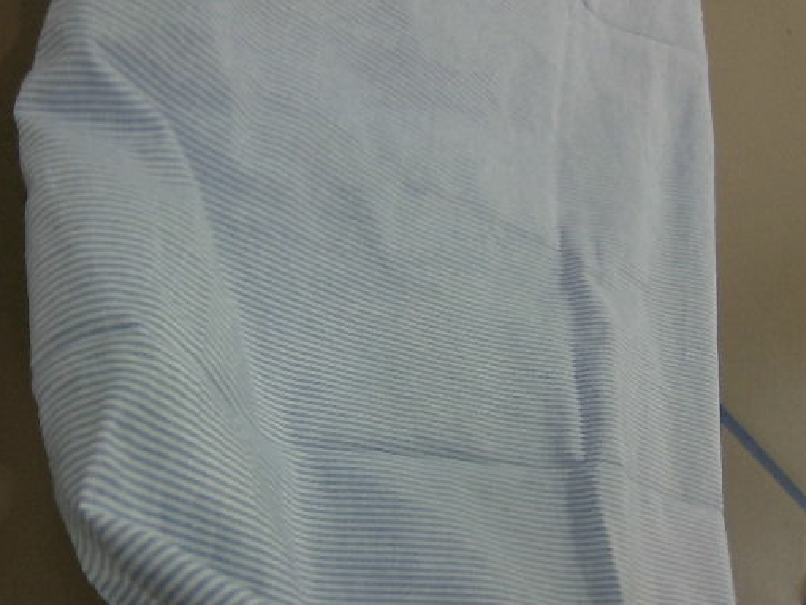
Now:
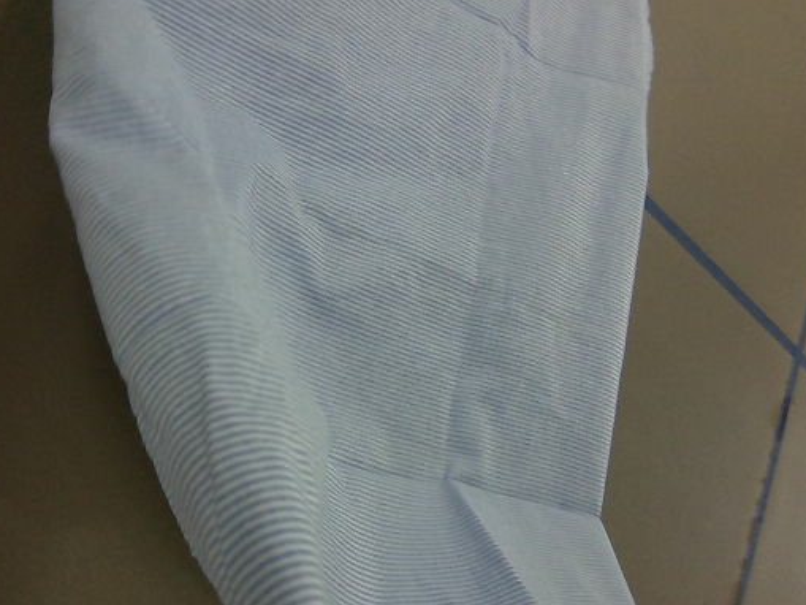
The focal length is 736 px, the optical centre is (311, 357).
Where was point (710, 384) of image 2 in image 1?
[742, 563]
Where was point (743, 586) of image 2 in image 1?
out of view
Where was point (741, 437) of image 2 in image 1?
out of view
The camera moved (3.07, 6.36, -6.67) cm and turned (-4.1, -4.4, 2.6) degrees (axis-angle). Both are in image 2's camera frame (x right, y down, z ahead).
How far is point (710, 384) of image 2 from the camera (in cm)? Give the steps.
Match in image 1: (742, 563)
Lens distortion: small
With the camera's turn undone = (742, 563) rotated by (4.1, 4.4, -2.6) degrees = (822, 494)
Disparity in x = 822 - 710 = 112 px
Pixels from centre = 822 - 311 = 511 px
Depth = (focal length * move right - pixels from centre * move ahead) / disparity = (736 * 3.07 - 511 * (-6.67)) / 112 = (2259.52 - (-3408.37)) / 112 = 5667.89 / 112 = 50.6 cm
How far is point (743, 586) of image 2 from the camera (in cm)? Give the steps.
Match in image 1: out of view, so can't triangulate
Depth by eye ~ 51.9 cm
